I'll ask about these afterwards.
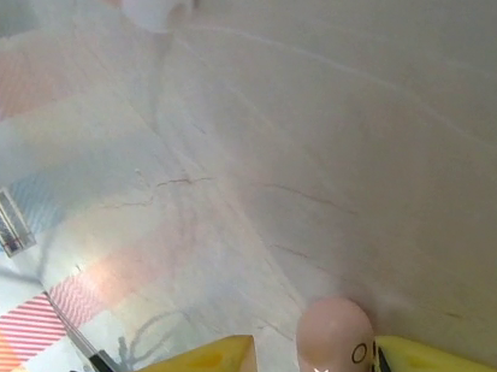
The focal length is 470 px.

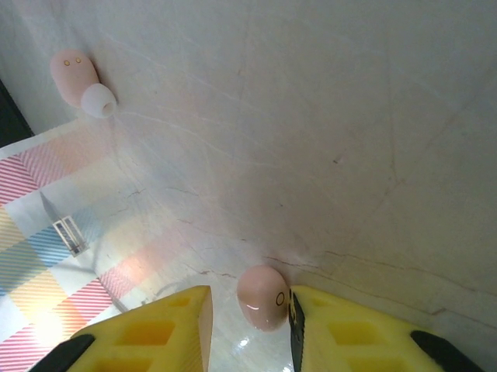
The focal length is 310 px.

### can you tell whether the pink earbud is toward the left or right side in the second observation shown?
left

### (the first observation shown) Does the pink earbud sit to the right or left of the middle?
right

